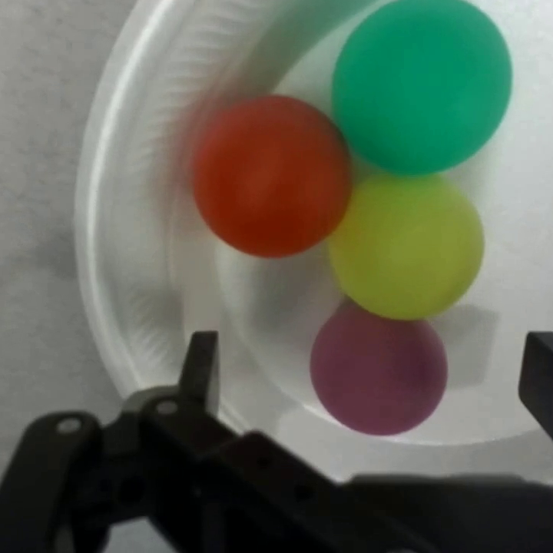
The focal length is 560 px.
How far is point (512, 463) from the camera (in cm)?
20.1
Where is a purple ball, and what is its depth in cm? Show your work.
Pixel: (379, 377)
Opposite edges: (310, 355), (444, 390)
Span in pixels = √((444 − 310)² + (390 − 355)²) = 138 px
Real span ≈ 3.9 cm
Depth = focal length × real span / span in pixels = 560 × 3.9 / 138 = 15.8 cm
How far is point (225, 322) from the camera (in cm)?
17.5
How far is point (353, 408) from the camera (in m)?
0.156
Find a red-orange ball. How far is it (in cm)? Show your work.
Pixel: (272, 177)
Opposite edges: (238, 102), (302, 251)
Span in pixels = √((302 − 238)² + (251 − 102)²) = 162 px
Real span ≈ 3.7 cm
Depth = focal length × real span / span in pixels = 560 × 3.7 / 162 = 12.8 cm
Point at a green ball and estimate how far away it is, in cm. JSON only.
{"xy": [422, 84], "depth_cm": 11.6}
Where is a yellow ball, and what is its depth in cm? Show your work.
Pixel: (408, 253)
Opposite edges: (372, 313), (443, 178)
Span in pixels = √((443 − 372)² + (313 − 178)²) = 153 px
Real span ≈ 3.7 cm
Depth = focal length × real span / span in pixels = 560 × 3.7 / 153 = 13.5 cm
